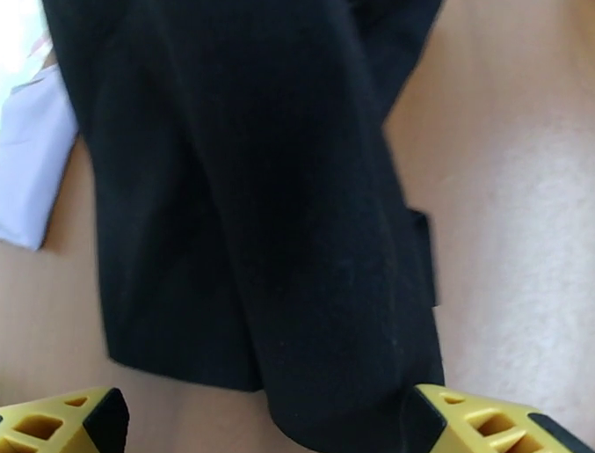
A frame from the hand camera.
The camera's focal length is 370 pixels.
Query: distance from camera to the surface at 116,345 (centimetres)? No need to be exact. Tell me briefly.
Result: I'd estimate 24 cm.
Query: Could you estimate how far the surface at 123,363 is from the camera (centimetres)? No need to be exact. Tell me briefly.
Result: Roughly 24 cm from the viewpoint.
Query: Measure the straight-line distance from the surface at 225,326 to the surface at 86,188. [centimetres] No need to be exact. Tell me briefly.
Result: Somewhere around 19 cm.
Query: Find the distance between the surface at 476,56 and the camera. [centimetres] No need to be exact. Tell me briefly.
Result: Close to 22 cm.
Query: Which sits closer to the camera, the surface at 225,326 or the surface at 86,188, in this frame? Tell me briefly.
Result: The surface at 225,326, by the look of it.
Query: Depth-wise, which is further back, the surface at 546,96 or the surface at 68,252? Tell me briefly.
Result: My answer is the surface at 68,252.
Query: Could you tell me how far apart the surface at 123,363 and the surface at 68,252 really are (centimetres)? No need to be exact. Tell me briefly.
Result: Best guess: 12 cm.
